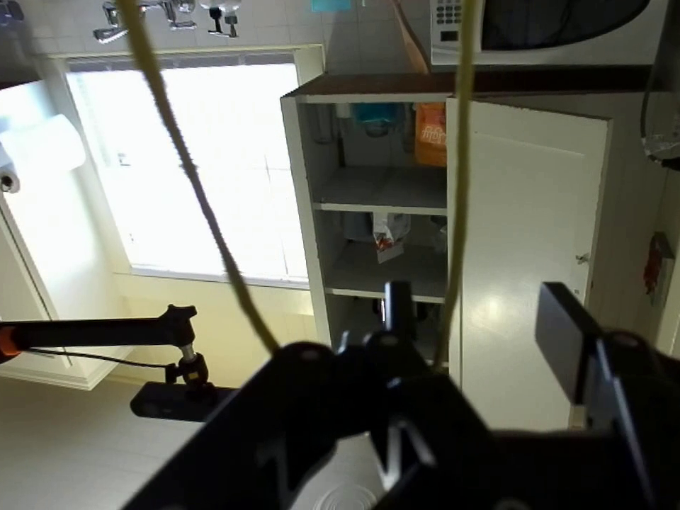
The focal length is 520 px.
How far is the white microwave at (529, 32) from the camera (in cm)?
101.5
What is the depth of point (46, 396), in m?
2.592
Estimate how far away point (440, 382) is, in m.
0.101
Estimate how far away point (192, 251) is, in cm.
221.8
